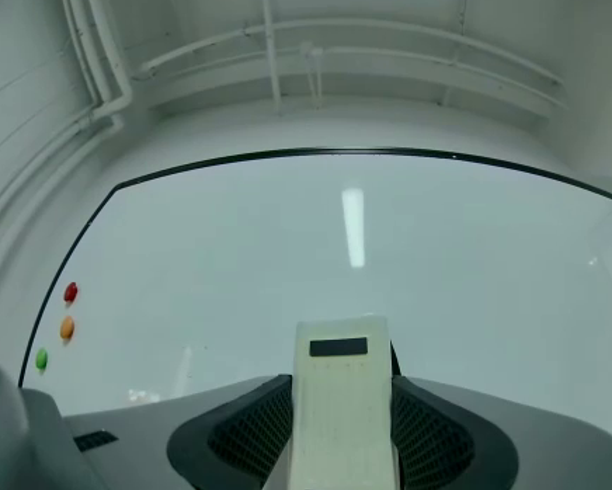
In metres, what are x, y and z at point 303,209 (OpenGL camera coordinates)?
(-0.003, 0.036, -0.222)

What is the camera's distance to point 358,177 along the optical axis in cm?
24.3

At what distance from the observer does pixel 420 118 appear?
126.2cm

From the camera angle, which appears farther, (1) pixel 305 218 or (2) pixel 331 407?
(1) pixel 305 218

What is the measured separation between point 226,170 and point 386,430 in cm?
34.5

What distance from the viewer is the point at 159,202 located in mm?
299

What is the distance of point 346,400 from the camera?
9.0cm

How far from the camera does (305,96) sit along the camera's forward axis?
1648 millimetres

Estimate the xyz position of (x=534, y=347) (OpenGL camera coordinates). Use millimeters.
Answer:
(167, -73, -90)

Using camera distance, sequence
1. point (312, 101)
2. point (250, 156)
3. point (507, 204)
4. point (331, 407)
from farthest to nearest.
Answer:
1. point (312, 101)
2. point (250, 156)
3. point (507, 204)
4. point (331, 407)

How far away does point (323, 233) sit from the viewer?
0.196 m

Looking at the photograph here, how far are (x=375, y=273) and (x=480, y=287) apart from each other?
0.293ft

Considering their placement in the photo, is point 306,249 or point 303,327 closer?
point 303,327

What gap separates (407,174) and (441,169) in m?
0.052

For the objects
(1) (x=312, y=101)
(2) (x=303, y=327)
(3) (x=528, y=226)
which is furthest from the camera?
(1) (x=312, y=101)

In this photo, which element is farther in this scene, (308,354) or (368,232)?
(368,232)

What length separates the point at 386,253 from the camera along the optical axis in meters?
0.170

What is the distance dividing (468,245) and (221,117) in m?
1.915

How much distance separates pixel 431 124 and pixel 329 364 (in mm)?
1643

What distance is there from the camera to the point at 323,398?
0.094m

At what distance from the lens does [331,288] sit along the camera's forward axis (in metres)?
0.159

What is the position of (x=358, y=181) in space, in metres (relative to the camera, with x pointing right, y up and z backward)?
(0.059, 0.074, -0.238)

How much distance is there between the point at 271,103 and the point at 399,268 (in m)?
1.894
